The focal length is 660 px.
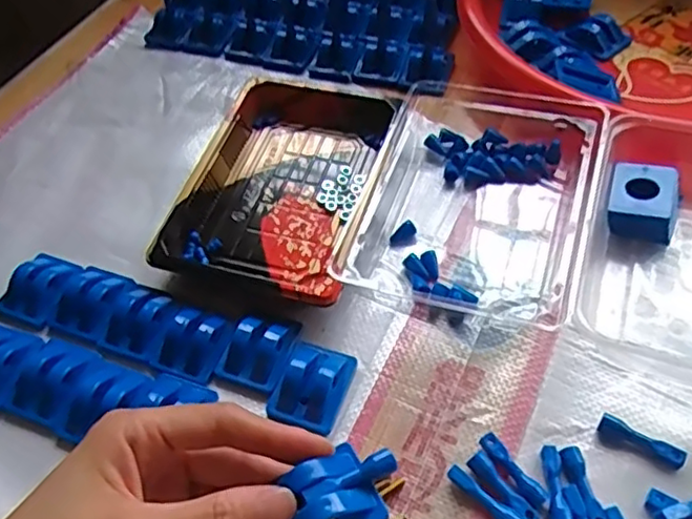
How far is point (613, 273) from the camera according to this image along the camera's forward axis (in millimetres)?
378

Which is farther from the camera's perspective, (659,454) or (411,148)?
(411,148)

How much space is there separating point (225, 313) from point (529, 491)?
175 mm

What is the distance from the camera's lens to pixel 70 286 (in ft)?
1.214

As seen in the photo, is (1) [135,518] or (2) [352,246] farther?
(2) [352,246]

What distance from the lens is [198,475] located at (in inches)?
10.80

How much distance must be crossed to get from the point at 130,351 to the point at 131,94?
23.2 cm

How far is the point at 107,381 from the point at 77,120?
9.15 inches

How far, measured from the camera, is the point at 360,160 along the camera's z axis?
429 mm

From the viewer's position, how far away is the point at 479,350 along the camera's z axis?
0.349m

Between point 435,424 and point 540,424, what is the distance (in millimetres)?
49

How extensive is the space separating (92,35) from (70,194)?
0.200 meters

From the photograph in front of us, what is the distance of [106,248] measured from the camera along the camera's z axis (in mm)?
400

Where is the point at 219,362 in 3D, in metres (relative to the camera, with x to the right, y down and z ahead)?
(-0.066, 0.054, 0.343)

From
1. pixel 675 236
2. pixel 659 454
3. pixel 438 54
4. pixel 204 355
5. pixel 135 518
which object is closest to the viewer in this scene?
pixel 135 518

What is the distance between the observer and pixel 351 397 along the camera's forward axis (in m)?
0.336

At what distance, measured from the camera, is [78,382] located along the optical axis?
13.00 inches

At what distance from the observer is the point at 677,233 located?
39.4 cm

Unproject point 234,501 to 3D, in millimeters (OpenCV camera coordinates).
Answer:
(-41, 88, 240)

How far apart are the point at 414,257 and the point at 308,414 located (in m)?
0.111

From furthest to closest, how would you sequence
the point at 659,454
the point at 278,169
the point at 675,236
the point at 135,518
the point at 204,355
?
the point at 278,169
the point at 675,236
the point at 204,355
the point at 659,454
the point at 135,518

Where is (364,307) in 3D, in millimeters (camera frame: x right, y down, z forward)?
(10, 26, 368)

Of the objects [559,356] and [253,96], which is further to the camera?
[253,96]
